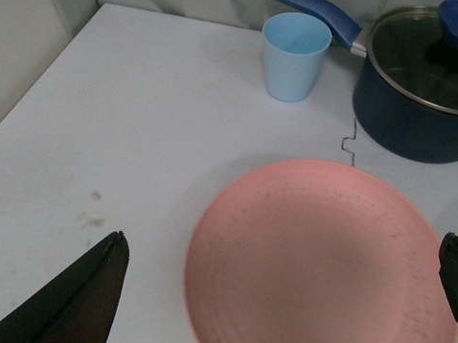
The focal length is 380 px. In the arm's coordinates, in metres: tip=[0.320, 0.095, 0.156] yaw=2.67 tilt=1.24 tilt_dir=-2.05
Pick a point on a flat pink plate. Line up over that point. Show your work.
Flat pink plate: at (318, 275)
Spot straight below the gripper: below the image
Gap right in the image ~ 0.072 m
Gap up in the image ~ 0.092 m
Image right, in the arm's axes = (cos(yaw), sin(yaw)) = (cos(2.67), sin(2.67)) = (-0.891, 0.454)
Image up, in the arm's axes = (-sin(yaw), cos(yaw)) = (-0.454, -0.891)
Move = gap right * image right + gap up * image up = 0.072 * (-0.891, 0.454) + 0.092 * (-0.454, -0.891) = (-0.106, -0.049) m
Target = tip + move = (0.320, 0.095) + (-0.106, -0.049) = (0.214, 0.046) m
Length of the move = sqrt((-0.106)**2 + (-0.049)**2) = 0.117 m
Lined up before moving (within 0.02 m)? 0.117 >= 0.02, so no
